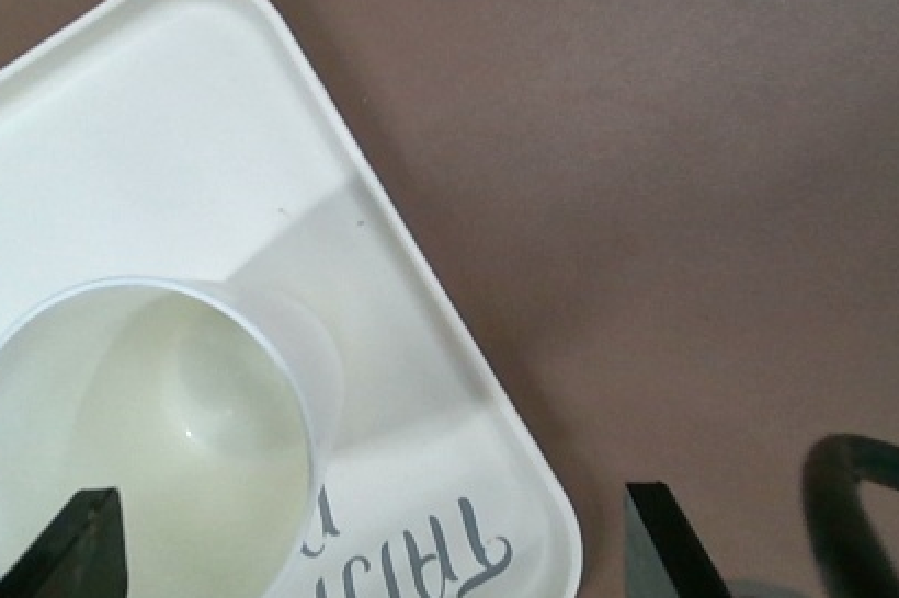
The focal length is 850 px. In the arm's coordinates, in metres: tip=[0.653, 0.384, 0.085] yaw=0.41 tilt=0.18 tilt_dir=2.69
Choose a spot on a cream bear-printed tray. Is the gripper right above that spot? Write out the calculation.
Cream bear-printed tray: pixel (167, 141)
Spot straight below the gripper: (424, 398)
Error right in the image: about -0.076 m
Error up in the image: about 0.078 m
Image right, in the arm's axes = (cos(yaw), sin(yaw)) = (cos(0.41), sin(0.41)) = (0.917, 0.399)
Image up, in the arm's axes = (-sin(yaw), cos(yaw)) = (-0.399, 0.917)
Move = error right * image right + error up * image up = -0.076 * (0.917, 0.399) + 0.078 * (-0.399, 0.917) = (-0.101, 0.041) m
Goal = tip + move = (0.653, 0.384) + (-0.101, 0.041) = (0.552, 0.425) m
Distance to move = sqrt((-0.101)^2 + 0.041^2) = 0.109 m
Lined up (within 0.02 m)? 0.109 >= 0.02, so no
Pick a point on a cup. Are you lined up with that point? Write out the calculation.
Cup: pixel (187, 395)
Spot straight below the gripper: (424, 398)
Error right in the image: about -0.069 m
Error up in the image: about 0.002 m
Image right, in the arm's axes = (cos(yaw), sin(yaw)) = (cos(0.41), sin(0.41)) = (0.917, 0.399)
Image up, in the arm's axes = (-sin(yaw), cos(yaw)) = (-0.399, 0.917)
Move = error right * image right + error up * image up = -0.069 * (0.917, 0.399) + 0.002 * (-0.399, 0.917) = (-0.064, -0.026) m
Goal = tip + move = (0.653, 0.384) + (-0.064, -0.026) = (0.589, 0.358) m
Distance to move = sqrt((-0.064)^2 + (-0.026)^2) = 0.069 m
Lined up (within 0.02 m)? 0.069 >= 0.02, so no
